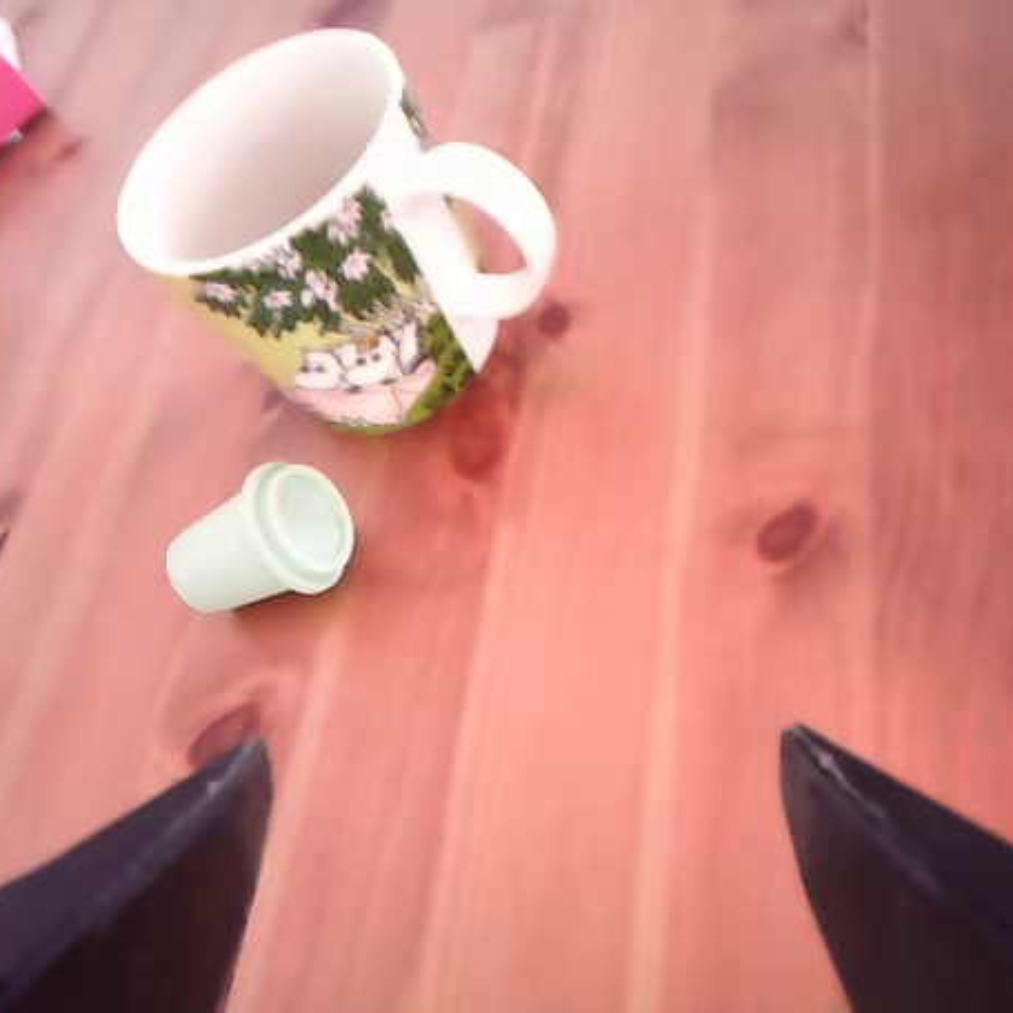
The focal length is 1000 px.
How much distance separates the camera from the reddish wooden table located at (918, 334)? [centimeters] 24.2 centimeters.
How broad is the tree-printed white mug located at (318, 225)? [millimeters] 72 millimeters.
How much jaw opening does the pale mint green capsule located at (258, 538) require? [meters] 0.033 meters.
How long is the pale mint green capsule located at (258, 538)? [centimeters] 5.0 centimeters.
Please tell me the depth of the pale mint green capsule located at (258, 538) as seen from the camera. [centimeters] 25.6 centimeters.
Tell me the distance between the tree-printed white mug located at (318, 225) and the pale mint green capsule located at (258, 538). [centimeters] 7.9 centimeters.
